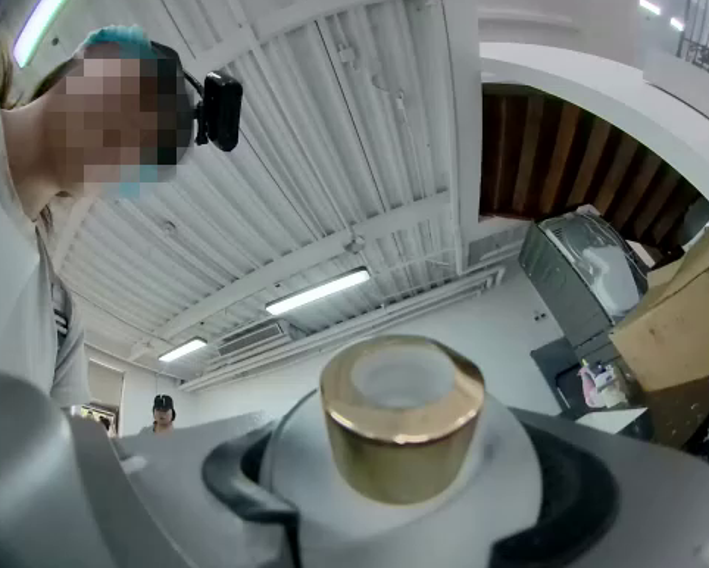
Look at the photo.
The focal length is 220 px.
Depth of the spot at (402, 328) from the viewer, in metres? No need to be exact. about 3.10 m
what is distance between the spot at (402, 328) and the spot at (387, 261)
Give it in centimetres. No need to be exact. about 107 cm
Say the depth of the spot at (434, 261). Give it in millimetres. about 2733 mm
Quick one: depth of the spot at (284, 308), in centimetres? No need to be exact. about 244 cm
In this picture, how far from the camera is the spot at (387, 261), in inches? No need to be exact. about 105 in
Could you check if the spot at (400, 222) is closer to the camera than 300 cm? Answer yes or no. yes
